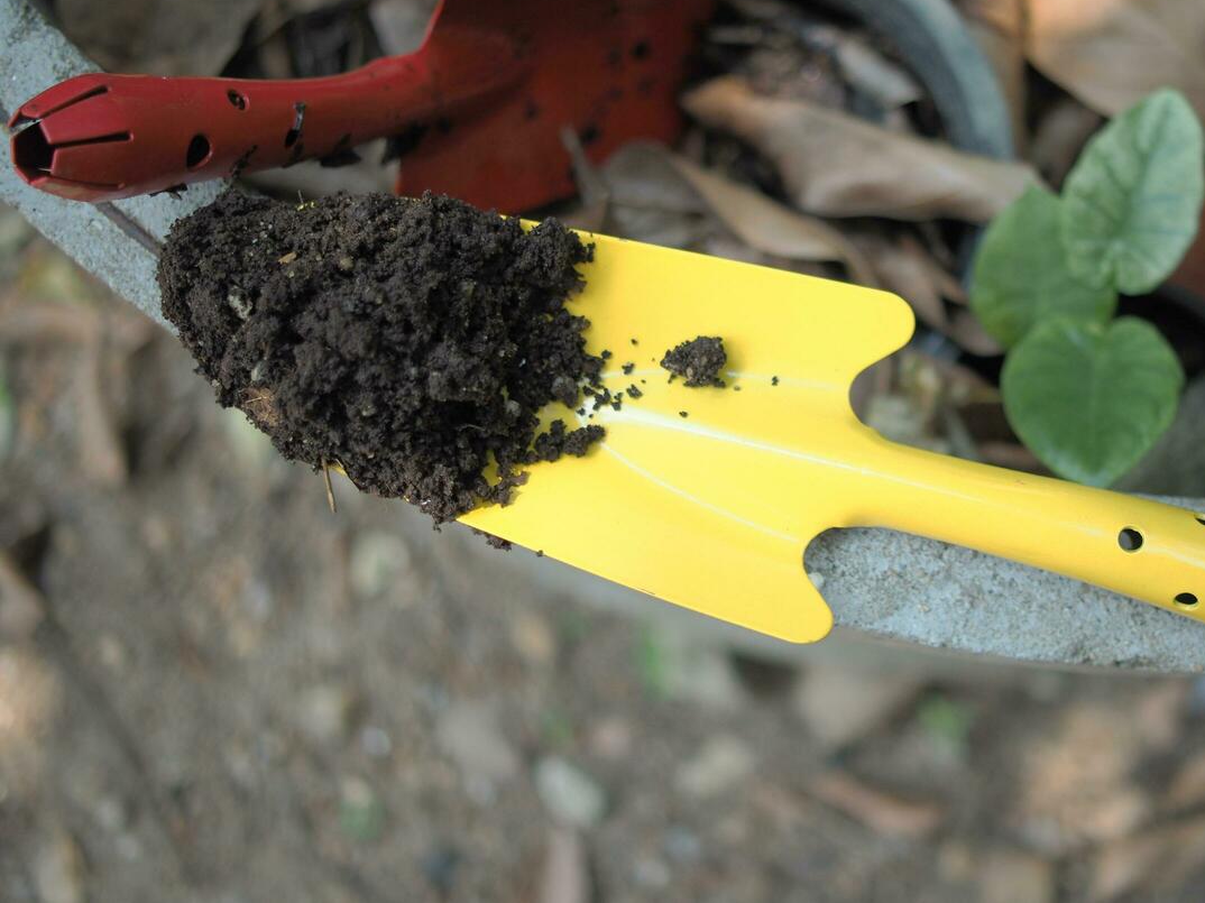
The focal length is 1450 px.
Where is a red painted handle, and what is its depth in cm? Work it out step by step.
Pixel: (209, 123)
Opposite edges: (10, 146), (481, 93)
Span in pixels = √((481 - 10)² + (146 - 93)²) = 474 px
Real span ≈ 8.9 cm
Depth = focal length · real span / span in pixels = 1450 · 8.9 / 474 = 27.2 cm
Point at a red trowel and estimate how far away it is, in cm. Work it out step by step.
Pixel: (421, 97)
Opposite edges: (17, 162), (691, 51)
Span in pixels = √((691 - 17)² + (162 - 51)²) = 683 px
Real span ≈ 16.2 cm
Depth = focal length · real span / span in pixels = 1450 · 16.2 / 683 = 34.4 cm
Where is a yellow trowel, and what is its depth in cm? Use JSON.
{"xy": [827, 471], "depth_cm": 27.7}
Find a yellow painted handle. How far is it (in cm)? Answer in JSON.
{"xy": [1149, 552], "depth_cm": 26.4}
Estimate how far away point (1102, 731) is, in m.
0.535
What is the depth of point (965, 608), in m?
0.280
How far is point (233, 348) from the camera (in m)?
0.270
